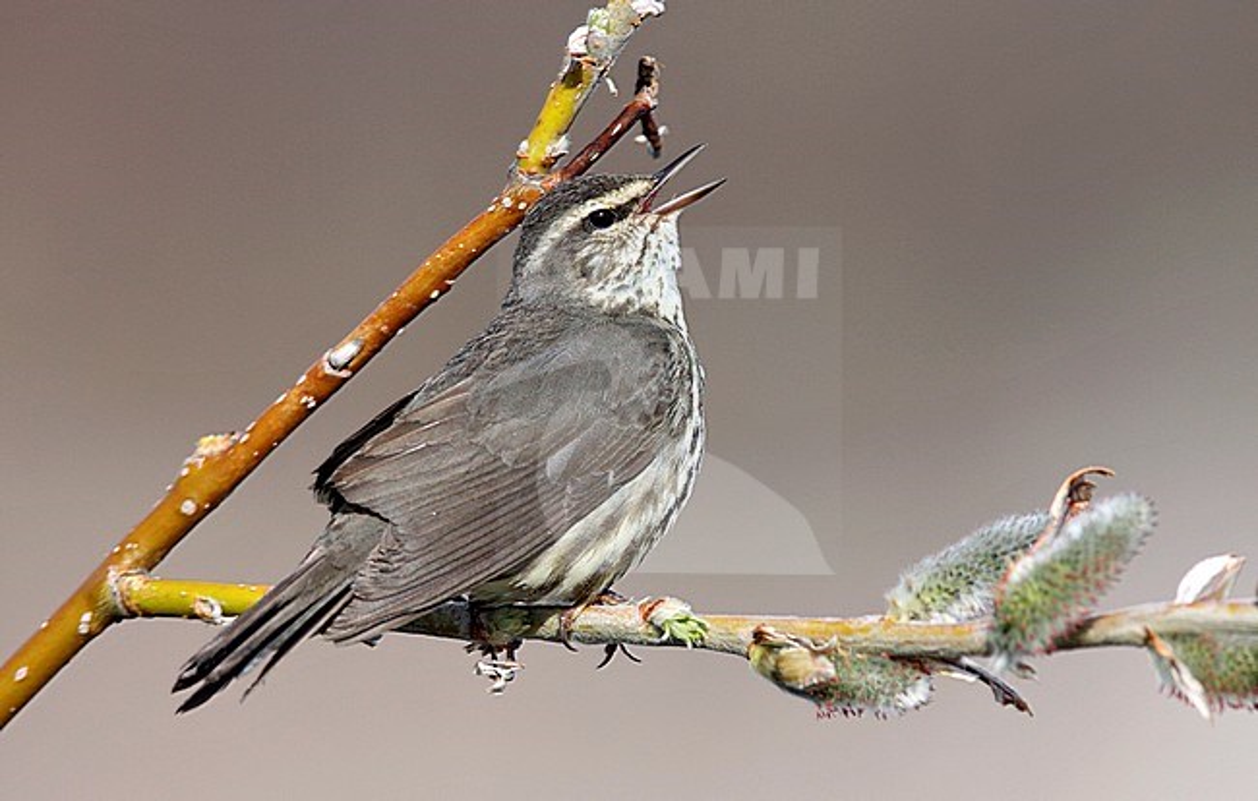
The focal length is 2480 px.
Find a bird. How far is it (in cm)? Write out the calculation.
Pixel: (508, 444)
Edge pixels: (186, 711), (720, 180)
Span in pixels = √((720 − 186)² + (711 − 180)²) = 753 px
Actual span ≈ 12.4 cm
Distance = focal length × actual span / span in pixels = 2480 × 12.4 / 753 = 40.8 cm
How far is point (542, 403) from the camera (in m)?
0.41
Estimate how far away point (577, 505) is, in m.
0.40
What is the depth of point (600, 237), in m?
0.45
